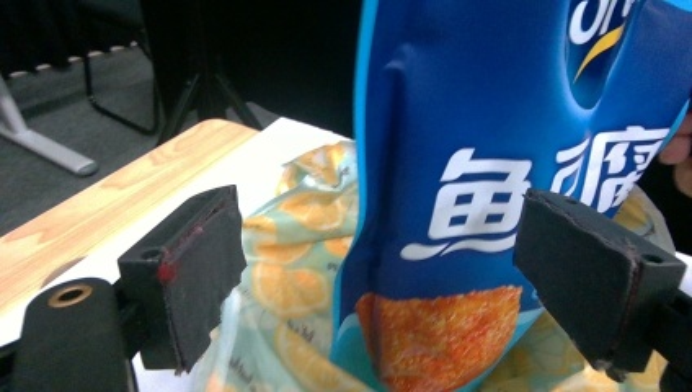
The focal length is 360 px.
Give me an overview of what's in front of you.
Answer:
A shiny blue snack packet with white Chinese characters and a picture of an orange-brown food piece is between your two dark gripper jaws, in or above an open plastic bag printed with citrus fruit. The bag rests on a white and wood-coloured surface, and part of a person's hand shows at the right edge. Behind it are a dark backdrop, grey flooring and some stand or furniture legs.
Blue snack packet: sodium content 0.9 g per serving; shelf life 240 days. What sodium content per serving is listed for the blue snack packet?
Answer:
The blue snack packet is listed as having 0.9 g of sodium per serving.
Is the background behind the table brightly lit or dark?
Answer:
The background behind the table is mostly dark.
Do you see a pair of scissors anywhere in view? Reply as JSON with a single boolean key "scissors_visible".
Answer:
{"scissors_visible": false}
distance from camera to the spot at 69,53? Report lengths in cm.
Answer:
180.5 cm.
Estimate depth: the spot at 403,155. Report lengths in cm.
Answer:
9.5 cm.
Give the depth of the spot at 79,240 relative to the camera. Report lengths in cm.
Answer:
27.3 cm.
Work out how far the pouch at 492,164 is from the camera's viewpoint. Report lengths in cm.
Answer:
10.2 cm.
